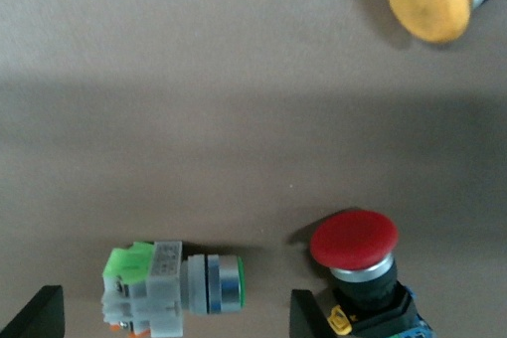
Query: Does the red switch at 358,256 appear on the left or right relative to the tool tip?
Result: Easy: right.
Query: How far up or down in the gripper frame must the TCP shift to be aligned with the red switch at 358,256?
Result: It's 0.022 m up in the gripper's frame.
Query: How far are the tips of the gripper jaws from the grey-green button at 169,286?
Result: About 0.011 m from the grey-green button at 169,286.
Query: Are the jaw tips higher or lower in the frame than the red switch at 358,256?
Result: The jaw tips are lower in the frame.
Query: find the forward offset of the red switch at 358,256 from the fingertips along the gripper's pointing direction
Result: Looks like 0.006 m.
